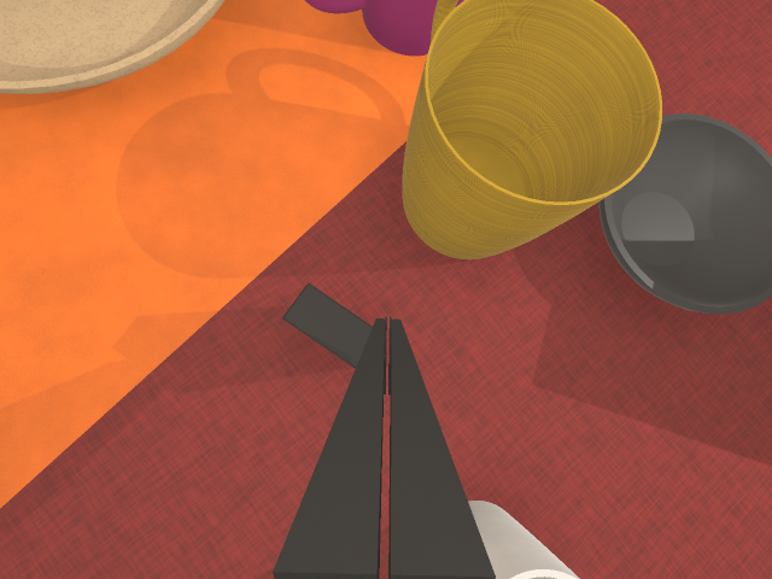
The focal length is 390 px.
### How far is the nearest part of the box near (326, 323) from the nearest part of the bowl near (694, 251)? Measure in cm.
About 14.3 cm.

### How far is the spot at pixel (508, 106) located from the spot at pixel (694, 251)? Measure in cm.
About 15.9 cm.

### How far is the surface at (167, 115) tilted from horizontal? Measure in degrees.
About 0 degrees.

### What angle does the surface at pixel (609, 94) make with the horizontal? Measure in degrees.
About 89 degrees.

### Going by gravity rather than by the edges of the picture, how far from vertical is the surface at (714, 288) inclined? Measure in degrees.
About 44 degrees.

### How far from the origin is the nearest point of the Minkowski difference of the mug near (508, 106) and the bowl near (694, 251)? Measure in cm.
About 2.5 cm.

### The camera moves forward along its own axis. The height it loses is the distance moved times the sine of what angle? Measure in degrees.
About 79 degrees.

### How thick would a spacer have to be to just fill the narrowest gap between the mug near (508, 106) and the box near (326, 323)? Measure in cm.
About 6.2 cm.

